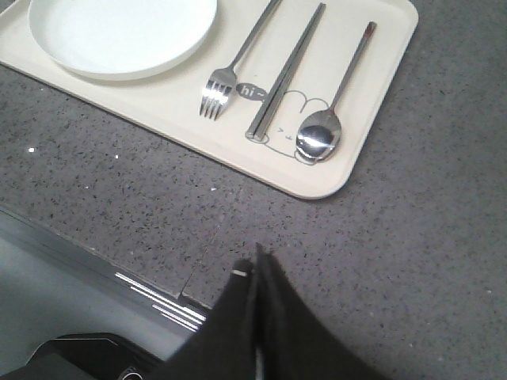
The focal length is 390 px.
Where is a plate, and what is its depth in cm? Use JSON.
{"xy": [112, 39], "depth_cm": 39.0}
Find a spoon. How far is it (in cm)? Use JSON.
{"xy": [319, 134], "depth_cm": 33.4}
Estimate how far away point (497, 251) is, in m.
0.299
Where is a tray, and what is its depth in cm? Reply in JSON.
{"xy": [162, 102], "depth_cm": 35.8}
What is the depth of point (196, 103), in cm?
35.9
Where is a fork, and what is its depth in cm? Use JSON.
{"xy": [223, 79], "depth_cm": 35.7}
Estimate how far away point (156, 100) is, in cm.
35.9
